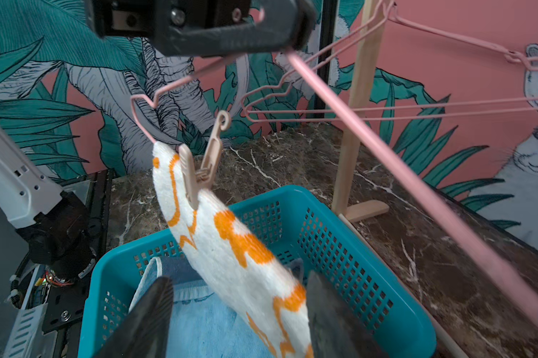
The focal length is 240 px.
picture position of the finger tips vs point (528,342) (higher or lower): higher
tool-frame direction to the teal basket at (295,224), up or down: down
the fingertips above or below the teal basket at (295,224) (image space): below
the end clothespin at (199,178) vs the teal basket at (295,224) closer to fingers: end clothespin
